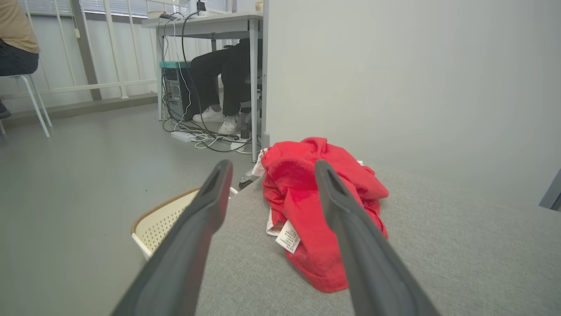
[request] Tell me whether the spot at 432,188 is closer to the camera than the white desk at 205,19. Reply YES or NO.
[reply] YES.
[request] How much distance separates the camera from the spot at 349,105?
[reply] 782 millimeters.
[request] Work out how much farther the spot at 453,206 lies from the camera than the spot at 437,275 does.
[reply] 114 millimeters.
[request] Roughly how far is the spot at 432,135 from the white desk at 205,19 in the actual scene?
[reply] 1186 millimeters.
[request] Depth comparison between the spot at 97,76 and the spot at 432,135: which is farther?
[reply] The spot at 97,76.
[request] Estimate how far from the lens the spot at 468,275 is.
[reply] 232 millimeters.
